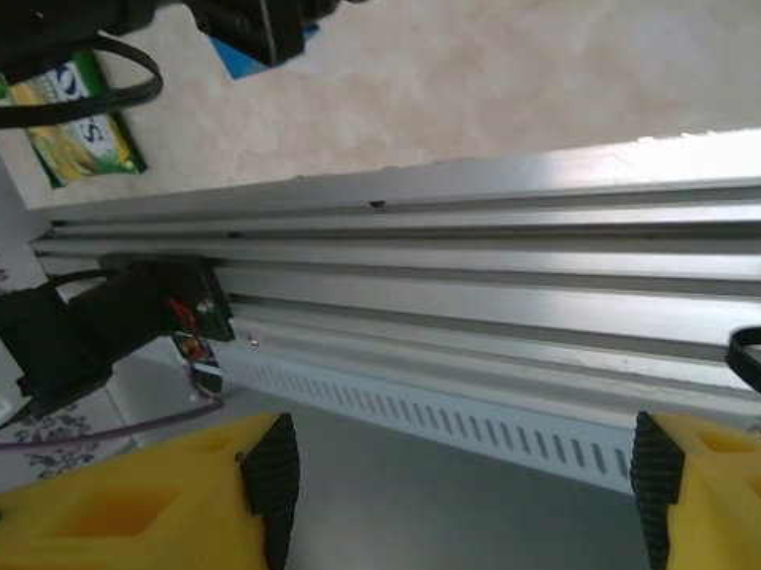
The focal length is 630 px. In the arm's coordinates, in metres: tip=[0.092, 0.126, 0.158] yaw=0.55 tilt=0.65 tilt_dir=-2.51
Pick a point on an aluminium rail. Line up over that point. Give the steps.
Aluminium rail: at (590, 231)
Going straight down, the gripper lands at: (747, 136)
Gap right in the picture ~ -0.053 m
Gap up in the picture ~ -0.058 m
Picture right, in the arm's axes = (cos(yaw), sin(yaw)) = (cos(0.55), sin(0.55)) = (0.853, 0.523)
Picture up, in the arm's axes = (-sin(yaw), cos(yaw)) = (-0.523, 0.853)
Move = gap right * picture right + gap up * picture up = -0.053 * (0.853, 0.523) + (-0.058) * (-0.523, 0.853) = (-0.015, -0.077) m
Target = tip + move = (0.092, 0.126) + (-0.015, -0.077) = (0.077, 0.049) m
Length of the move = sqrt((-0.015)**2 + (-0.077)**2) = 0.078 m
Lined up before moving (within 0.02 m)? 0.078 >= 0.02, so no
